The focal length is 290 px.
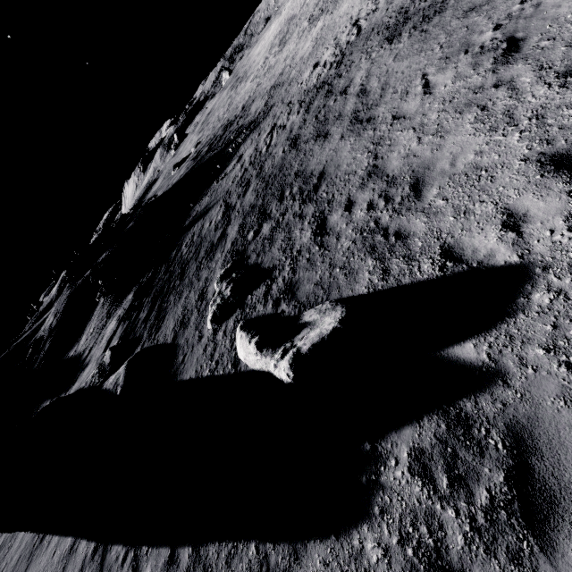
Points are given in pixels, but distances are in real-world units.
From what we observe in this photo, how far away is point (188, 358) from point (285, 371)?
5.26 metres

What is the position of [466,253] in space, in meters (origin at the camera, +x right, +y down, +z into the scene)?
(3.19, -0.58, 5.06)

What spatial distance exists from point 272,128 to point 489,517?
1972 centimetres

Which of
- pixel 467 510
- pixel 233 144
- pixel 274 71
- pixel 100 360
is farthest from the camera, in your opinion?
pixel 274 71

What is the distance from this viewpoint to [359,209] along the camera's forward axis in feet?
25.5

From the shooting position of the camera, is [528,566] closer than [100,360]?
Yes

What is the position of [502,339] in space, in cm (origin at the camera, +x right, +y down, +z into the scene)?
(305, 75, 403)

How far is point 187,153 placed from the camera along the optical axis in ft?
238

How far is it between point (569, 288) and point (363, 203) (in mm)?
4893

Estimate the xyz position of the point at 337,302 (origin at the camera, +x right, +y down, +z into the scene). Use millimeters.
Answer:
(1148, 369, 6391)

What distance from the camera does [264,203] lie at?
12430 mm

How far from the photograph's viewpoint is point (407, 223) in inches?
251

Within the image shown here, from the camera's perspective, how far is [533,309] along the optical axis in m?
3.96

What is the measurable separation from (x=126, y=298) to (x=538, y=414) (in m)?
20.7

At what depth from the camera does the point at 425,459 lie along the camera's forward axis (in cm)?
391

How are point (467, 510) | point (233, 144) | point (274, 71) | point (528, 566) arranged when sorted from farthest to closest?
point (274, 71) → point (233, 144) → point (467, 510) → point (528, 566)

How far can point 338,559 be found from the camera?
399 cm

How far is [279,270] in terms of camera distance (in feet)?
29.0

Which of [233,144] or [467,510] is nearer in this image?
[467,510]

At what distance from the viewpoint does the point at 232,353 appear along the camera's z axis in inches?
321

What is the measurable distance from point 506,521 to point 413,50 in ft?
43.2

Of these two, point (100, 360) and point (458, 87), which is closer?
point (458, 87)

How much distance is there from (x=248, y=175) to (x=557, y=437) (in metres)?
16.0
